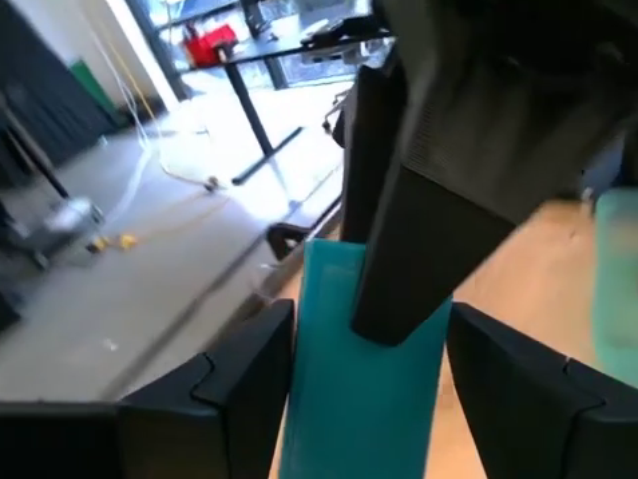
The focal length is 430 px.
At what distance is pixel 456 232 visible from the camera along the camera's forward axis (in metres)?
0.082

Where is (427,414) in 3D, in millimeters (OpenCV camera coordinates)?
(25, 41, 99)

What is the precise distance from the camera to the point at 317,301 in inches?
3.84

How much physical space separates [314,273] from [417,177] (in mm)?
33

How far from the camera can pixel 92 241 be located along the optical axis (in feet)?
9.968

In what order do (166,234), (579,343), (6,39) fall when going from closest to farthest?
1. (579,343)
2. (166,234)
3. (6,39)

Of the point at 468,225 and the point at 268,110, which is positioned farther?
the point at 268,110

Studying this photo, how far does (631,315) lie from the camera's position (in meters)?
0.372

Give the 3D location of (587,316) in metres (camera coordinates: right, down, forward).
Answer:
(0.246, 0.070, 0.386)

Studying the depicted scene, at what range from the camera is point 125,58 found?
4.613m

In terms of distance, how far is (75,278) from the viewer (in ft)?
8.886

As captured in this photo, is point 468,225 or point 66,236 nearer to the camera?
point 468,225

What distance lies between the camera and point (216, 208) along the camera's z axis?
2860 mm

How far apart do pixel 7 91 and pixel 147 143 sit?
1828mm

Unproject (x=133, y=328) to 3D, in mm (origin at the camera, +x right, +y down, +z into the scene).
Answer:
(-899, 432, 2105)

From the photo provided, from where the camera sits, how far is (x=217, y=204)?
288.9cm

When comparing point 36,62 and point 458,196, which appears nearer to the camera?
point 458,196

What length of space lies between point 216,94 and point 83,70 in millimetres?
1271

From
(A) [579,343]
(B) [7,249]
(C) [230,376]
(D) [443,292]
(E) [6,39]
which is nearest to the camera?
(C) [230,376]

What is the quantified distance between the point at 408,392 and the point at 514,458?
0.029 m

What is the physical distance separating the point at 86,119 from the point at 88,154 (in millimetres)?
658

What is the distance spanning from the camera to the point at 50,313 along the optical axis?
2470 mm

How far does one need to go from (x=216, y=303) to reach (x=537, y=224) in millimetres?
1743
